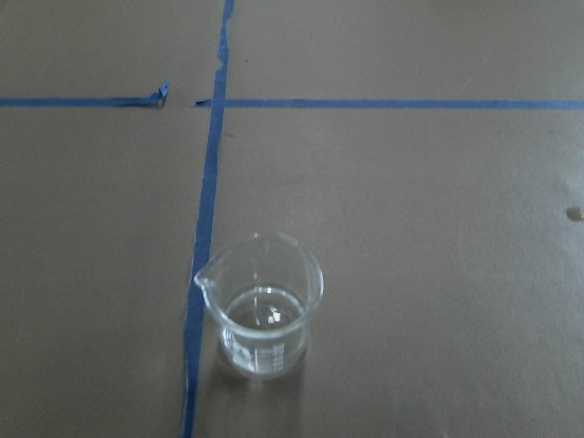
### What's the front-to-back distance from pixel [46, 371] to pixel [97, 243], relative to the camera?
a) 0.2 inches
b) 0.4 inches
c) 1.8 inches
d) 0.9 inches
c

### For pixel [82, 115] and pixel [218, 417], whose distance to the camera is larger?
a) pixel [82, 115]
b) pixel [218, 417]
a

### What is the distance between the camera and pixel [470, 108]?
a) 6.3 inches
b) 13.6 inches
b

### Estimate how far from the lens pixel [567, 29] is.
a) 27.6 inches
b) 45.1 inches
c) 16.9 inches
c

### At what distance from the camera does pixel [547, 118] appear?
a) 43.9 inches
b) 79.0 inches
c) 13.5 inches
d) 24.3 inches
c

